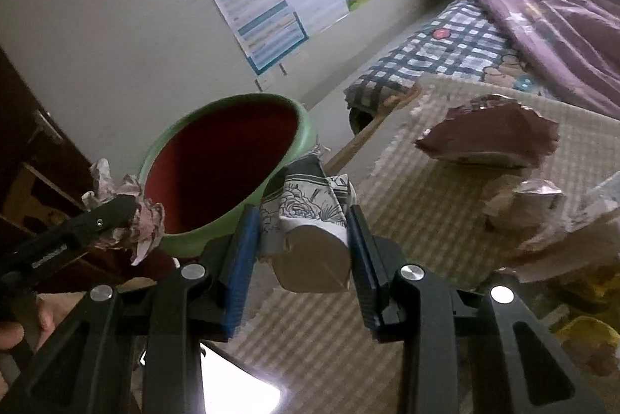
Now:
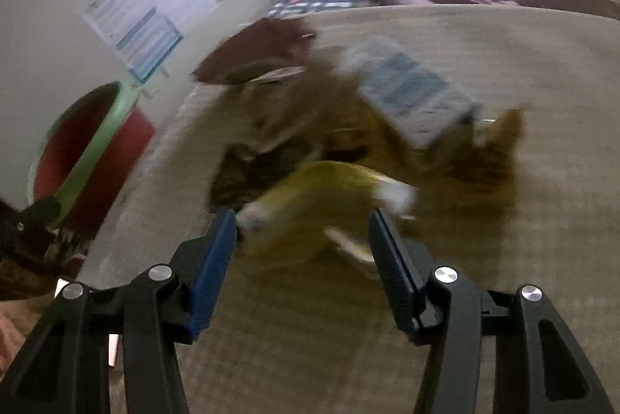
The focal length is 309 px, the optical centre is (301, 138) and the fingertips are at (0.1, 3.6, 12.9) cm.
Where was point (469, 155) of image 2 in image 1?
out of view
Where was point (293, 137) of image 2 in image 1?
[555, 276]
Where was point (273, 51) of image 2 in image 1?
[515, 146]
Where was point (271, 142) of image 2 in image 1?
[529, 273]
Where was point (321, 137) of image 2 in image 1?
[572, 278]
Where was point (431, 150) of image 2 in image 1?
out of view
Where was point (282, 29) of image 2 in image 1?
[532, 126]
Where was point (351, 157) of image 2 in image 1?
[595, 309]
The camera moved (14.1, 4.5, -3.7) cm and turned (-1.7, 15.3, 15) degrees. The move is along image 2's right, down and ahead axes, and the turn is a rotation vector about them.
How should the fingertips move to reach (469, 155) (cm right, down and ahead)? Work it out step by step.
Same point in image 1: out of view, so can't triangulate
Estimated depth ≈ 15.4 cm
Right of the camera ≈ 9.4 cm
Down from the camera ≈ 0.9 cm
Offset = (right, down, depth) - fingertips = (9.4, 0.9, 15.4) - (0.1, 3.6, 12.9) = (9.3, -2.7, 2.5) cm
Would the fingertips close on that exact spot? no
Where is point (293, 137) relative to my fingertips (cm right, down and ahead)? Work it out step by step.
Same point in image 1: (555, 276)
Lens distortion: too large to triangulate
Estimated depth ≈ 20.9 cm
Right of the camera = (x - centre x) × depth / focal length = (293 - 301) × 20.9 / 309 = -0.5 cm
Down from the camera = (y - centre y) × depth / focal length = (137 - 138) × 20.9 / 309 = -0.1 cm
Offset = (right, down, depth) - fingertips = (-0.5, -0.1, 20.9) - (0.1, 3.6, 12.9) = (-0.6, -3.7, 8.0) cm
Would the fingertips close on that exact spot? no
